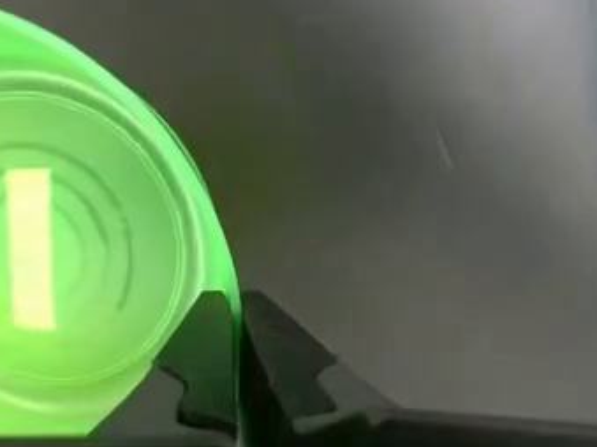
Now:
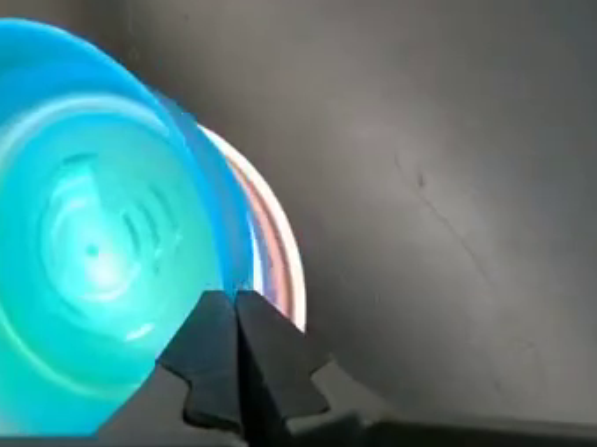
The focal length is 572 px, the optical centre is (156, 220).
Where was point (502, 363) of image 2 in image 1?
out of view
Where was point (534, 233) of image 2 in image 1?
out of view
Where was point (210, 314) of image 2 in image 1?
on the gripper
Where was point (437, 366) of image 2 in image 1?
out of view
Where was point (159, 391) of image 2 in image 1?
on the gripper
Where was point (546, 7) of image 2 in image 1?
out of view
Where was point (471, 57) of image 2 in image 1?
out of view
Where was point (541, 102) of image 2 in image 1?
out of view
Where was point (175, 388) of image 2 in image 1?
on the gripper
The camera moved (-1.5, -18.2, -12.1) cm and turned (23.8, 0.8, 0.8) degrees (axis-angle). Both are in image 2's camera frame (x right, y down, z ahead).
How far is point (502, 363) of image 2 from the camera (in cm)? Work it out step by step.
Same point in image 1: out of view, so can't triangulate
Estimated depth ≈ 29.5 cm
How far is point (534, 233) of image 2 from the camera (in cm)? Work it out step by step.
Same point in image 1: out of view, so can't triangulate
Estimated depth ≈ 30.0 cm
